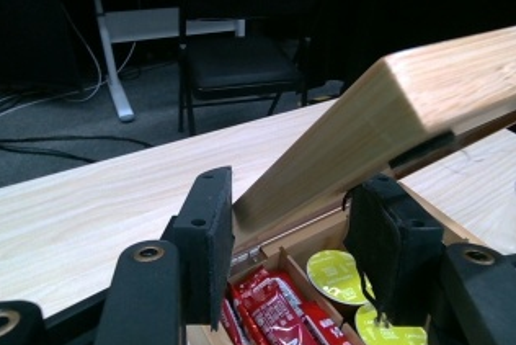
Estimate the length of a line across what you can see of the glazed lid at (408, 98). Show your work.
Physical span ≈ 1.4 cm
Edges: (389, 56), (428, 139)
Span in the image = √((428 − 389)² + (139 − 56)²) = 92 px
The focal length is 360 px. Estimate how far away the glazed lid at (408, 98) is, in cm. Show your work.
Depth = focal length × physical span ÷ span in the image = 360 × 1.4 ÷ 92 = 5.5 cm
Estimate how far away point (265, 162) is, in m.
0.478
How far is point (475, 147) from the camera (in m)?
0.539
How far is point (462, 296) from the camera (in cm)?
6.2
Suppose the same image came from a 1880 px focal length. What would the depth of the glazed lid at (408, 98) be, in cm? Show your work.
Depth = focal length × physical span ÷ span in the image = 1880 × 1.4 ÷ 92 = 28.6 cm
